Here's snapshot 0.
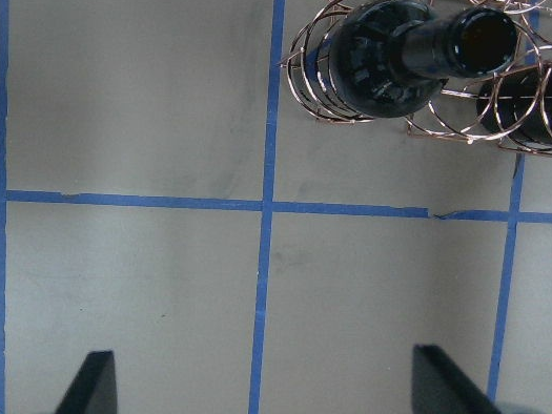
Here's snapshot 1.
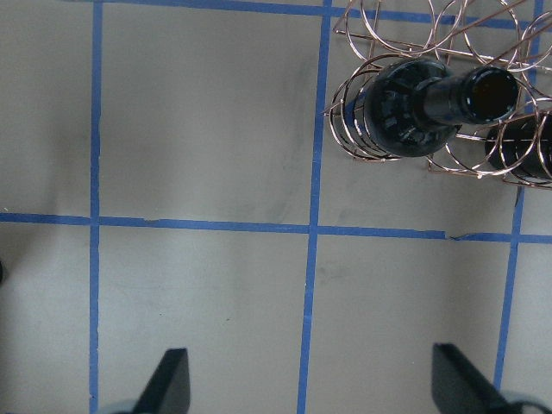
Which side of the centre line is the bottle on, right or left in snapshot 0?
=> right
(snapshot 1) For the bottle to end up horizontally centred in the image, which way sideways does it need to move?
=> left
